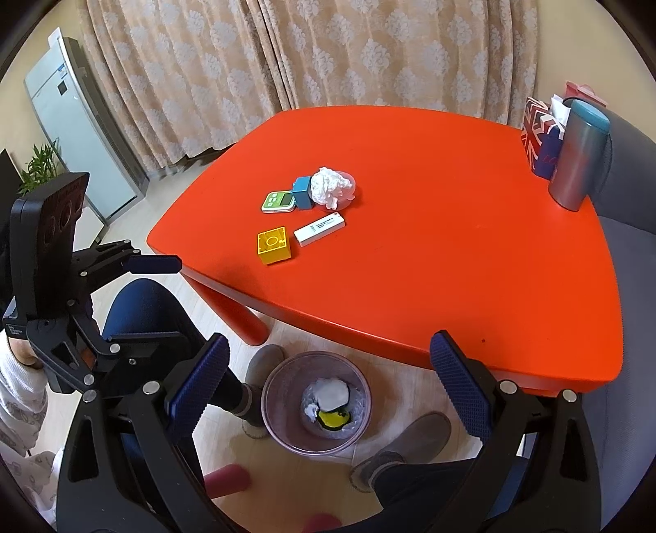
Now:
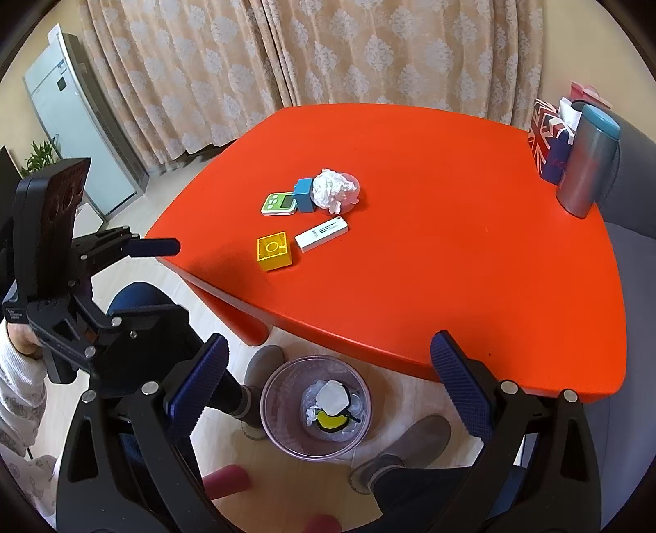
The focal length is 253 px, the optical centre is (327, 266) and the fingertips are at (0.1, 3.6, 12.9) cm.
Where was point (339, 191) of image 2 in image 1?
[336, 188]
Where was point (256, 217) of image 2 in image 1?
[256, 214]
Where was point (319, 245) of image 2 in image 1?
[317, 239]
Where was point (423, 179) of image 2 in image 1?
[417, 177]
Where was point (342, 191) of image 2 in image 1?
[339, 188]
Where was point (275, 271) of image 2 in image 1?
[275, 264]
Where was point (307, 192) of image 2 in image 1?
[305, 190]
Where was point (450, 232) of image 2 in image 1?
[445, 227]
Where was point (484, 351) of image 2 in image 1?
[480, 340]
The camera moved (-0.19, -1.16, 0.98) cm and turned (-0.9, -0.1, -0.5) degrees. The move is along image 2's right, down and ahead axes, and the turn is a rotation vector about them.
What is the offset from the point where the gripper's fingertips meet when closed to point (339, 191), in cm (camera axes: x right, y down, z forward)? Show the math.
In image 1: (336, 188)
Lens distortion: small
Without the rotation = (336, 188) rotated by (0.9, 0.1, 0.5) degrees = (337, 184)
Shift in y = 184 - 191 = -7 px, too small to triangulate
Depth by eye ≈ 26.0 cm
Right of the camera ≈ 1.2 cm
Down from the camera ≈ -7.9 cm
Offset = (right, down, depth) - fingertips = (1.2, -7.9, 26.0) - (0.1, 3.6, 12.9) = (1.1, -11.5, 13.1) cm
Between the fingers? no
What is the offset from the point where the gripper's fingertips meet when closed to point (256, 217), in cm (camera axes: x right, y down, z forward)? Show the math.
In image 1: (256, 214)
Lens distortion: small
Without the rotation = (256, 214) rotated by (0.9, 0.1, 0.5) degrees = (257, 209)
Shift in y = 209 - 217 = -8 px, too small to triangulate
Depth by eye ≈ 32.5 cm
Right of the camera ≈ -9.6 cm
Down from the camera ≈ -6.6 cm
Offset = (right, down, depth) - fingertips = (-9.6, -6.6, 32.5) - (0.1, 3.6, 12.9) = (-9.7, -10.2, 19.6) cm
Between the fingers? no
